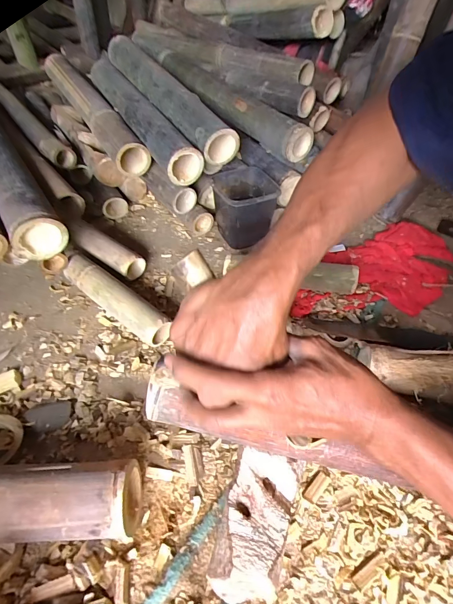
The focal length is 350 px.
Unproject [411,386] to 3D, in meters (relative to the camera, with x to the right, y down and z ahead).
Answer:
(0.256, 0.117, 0.481)

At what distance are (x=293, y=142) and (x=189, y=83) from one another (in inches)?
13.26

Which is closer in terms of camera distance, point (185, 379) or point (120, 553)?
point (185, 379)

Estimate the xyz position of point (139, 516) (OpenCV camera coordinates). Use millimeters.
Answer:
(-104, 255, 415)

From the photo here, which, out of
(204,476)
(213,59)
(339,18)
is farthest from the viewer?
(213,59)

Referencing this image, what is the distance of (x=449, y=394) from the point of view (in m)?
0.477

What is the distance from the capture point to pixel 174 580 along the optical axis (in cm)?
36.8

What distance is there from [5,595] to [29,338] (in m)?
0.337

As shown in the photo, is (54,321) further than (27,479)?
Yes

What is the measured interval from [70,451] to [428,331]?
0.584 m

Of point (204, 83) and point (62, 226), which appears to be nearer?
point (62, 226)

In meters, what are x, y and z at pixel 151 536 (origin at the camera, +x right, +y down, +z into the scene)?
(-0.087, 0.274, 0.407)

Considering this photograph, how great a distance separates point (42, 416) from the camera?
483 mm

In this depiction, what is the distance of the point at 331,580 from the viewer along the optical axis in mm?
381

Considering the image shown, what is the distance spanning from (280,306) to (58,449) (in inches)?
14.95

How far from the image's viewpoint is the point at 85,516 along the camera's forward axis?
1.166 feet

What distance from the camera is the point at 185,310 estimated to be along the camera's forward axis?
29.8 centimetres

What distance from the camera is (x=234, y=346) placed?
0.889ft

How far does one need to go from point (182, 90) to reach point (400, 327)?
2.033ft

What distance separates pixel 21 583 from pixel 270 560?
0.266m

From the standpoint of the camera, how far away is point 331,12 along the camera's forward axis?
73.8cm

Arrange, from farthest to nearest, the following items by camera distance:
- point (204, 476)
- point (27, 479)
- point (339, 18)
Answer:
point (339, 18)
point (204, 476)
point (27, 479)

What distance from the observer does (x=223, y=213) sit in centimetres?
73.7
